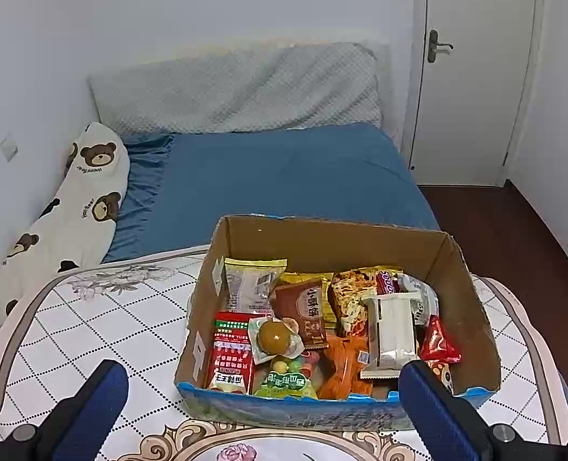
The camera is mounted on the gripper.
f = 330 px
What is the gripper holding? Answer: Nothing; it looks empty.
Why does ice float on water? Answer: Ice floats because it is less dense than liquid water.
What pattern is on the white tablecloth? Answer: It has a diamond grid of dotted lines, with ornate scrolls and flowers.
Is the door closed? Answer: Yes, it's closed.
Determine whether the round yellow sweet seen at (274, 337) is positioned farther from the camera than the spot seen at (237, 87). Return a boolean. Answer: false
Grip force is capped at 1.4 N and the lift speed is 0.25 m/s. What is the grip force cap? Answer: The grip force is capped at 1.4 N.
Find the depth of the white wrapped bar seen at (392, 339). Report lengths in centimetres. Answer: about 35.3 centimeters
